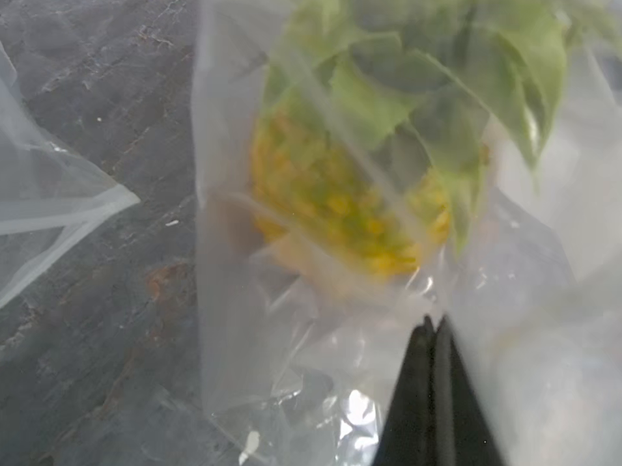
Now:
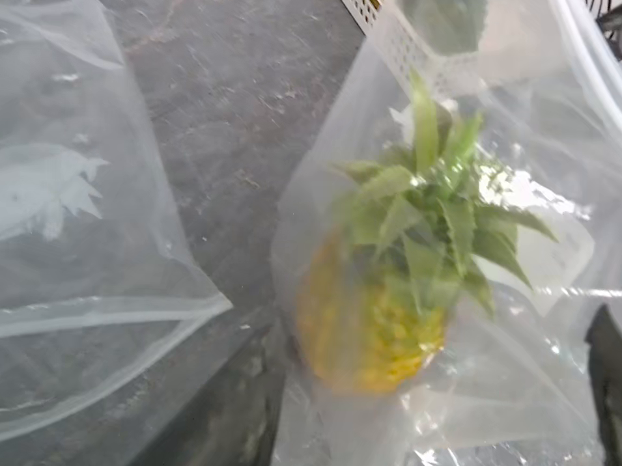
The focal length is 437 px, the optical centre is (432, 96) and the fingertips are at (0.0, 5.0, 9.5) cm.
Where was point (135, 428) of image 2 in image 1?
[25, 373]
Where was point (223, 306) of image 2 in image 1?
[123, 201]
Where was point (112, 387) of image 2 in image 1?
out of view
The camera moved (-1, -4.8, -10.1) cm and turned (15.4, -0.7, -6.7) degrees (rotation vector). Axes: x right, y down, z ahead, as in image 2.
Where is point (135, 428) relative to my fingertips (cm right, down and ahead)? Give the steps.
Same point in image 1: (25, 373)
Lens distortion: small
Without the rotation = (25, 373) rotated by (-15.4, 0.7, 6.7) degrees = (-101, 503)
Shift in x = -101 - 135 = -236 px
Pixels from centre = -101 - 432 = -533 px
Depth = (focal length * move right - pixels from centre * move ahead) / shift = (437 * (-1) - (-533) * (-10.1)) / (-236) = (-437 - 5383.3) / (-236) = -5820.3 / (-236) = 24.7 cm
Right of the camera: about -16.8 cm
Down from the camera: about 17.6 cm
From the fingertips = (right, down, depth) - fingertips = (-16.8, 17.6, 24.7) - (0.0, 5.0, 9.5) = (-16.8, 12.6, 15.2) cm
Would the fingertips close on that exact spot? no
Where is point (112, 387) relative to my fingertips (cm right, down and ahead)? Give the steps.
Same point in image 1: out of view, so can't triangulate
Depth: about 24.8 cm
Right of the camera: about -18.2 cm
Down from the camera: about 15.5 cm
From the fingertips = (right, down, depth) - fingertips = (-18.2, 15.5, 24.8) - (0.0, 5.0, 9.5) = (-18.2, 10.5, 15.3) cm
Would the fingertips close on that exact spot? no
